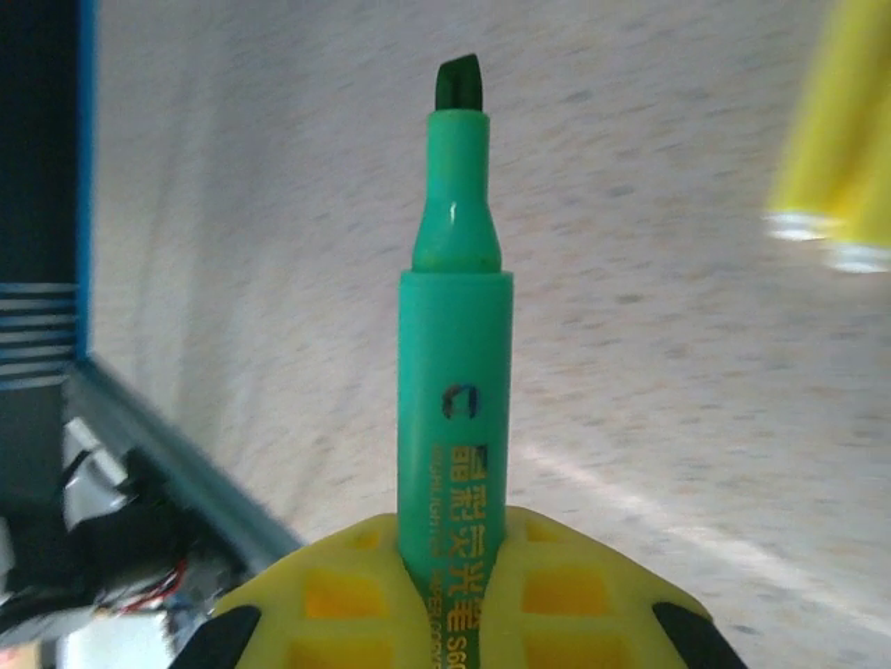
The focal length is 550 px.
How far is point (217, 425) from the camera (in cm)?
39.5
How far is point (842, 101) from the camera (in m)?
0.14
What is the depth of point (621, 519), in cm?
19.4
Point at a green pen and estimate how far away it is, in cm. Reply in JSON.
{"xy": [455, 293], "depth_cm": 6.8}
